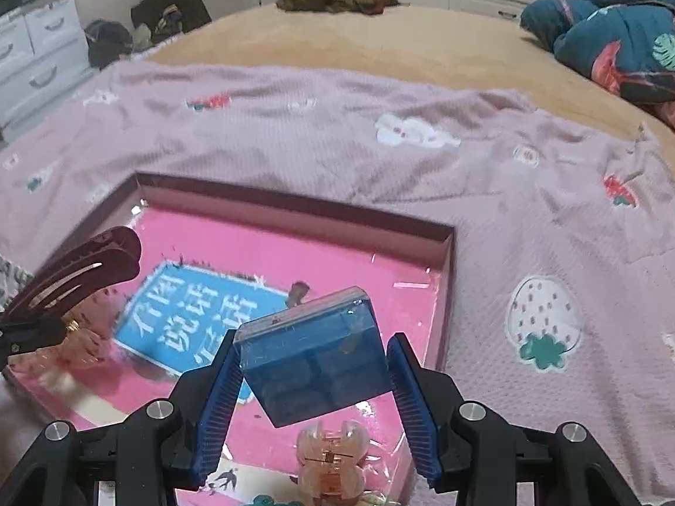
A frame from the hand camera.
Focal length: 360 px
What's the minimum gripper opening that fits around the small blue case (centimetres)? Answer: 4.1 cm
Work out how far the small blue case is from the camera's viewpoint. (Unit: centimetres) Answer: 10.0 cm
